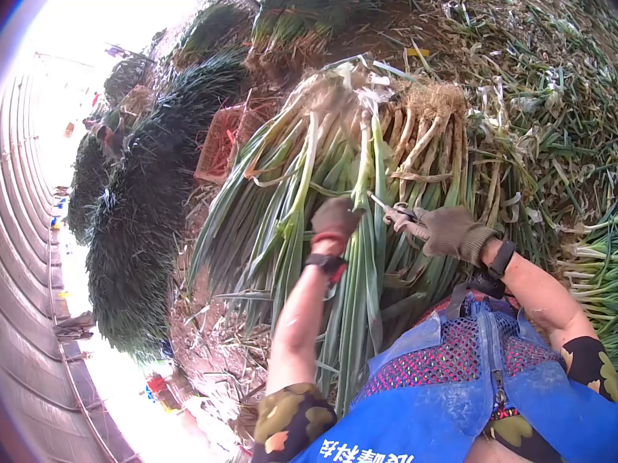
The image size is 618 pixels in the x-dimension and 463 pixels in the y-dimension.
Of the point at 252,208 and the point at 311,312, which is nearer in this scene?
the point at 311,312

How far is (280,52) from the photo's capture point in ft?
4.62

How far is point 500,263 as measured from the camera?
0.26 m

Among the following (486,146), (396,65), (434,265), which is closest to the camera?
(434,265)

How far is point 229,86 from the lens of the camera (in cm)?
171.7

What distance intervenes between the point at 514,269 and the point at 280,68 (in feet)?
6.26

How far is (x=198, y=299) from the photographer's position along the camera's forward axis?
1.91 m

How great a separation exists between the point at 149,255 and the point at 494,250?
7.681 ft

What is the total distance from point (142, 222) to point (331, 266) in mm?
1938

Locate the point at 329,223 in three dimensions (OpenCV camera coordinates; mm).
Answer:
(39, -15, 457)

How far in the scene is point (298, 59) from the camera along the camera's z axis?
1.41m

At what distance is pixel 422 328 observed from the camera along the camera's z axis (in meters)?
0.27

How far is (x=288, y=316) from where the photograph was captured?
365 mm

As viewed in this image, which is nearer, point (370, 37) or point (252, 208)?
point (252, 208)

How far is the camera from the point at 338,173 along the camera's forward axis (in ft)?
2.13

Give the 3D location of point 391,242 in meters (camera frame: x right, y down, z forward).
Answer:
(0.197, 0.025, 0.552)

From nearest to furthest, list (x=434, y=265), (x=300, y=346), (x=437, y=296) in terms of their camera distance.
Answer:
(x=300, y=346)
(x=434, y=265)
(x=437, y=296)

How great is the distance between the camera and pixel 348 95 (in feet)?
2.35

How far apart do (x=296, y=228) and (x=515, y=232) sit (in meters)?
0.86

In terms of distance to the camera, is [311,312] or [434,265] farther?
[434,265]

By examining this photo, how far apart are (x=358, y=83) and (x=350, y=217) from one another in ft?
2.15

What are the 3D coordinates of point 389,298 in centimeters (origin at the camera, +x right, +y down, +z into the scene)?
(19.0, 16.0, 53.0)

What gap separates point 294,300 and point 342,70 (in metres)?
0.73
